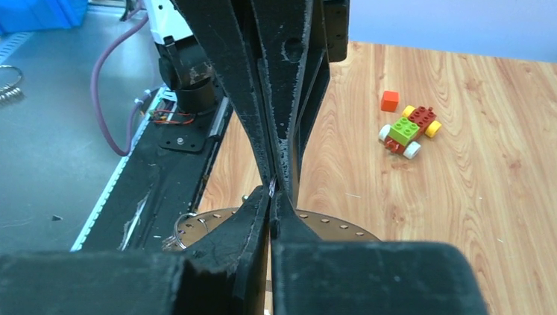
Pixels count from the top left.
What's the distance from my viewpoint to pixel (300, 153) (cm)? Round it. around 16 centimeters
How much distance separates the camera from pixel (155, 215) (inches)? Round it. around 17 inches
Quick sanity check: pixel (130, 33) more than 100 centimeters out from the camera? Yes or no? no
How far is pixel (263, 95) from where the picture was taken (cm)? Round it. around 13 centimeters
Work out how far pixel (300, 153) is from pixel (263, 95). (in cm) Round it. around 5 centimeters
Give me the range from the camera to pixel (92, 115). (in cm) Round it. around 55 centimeters
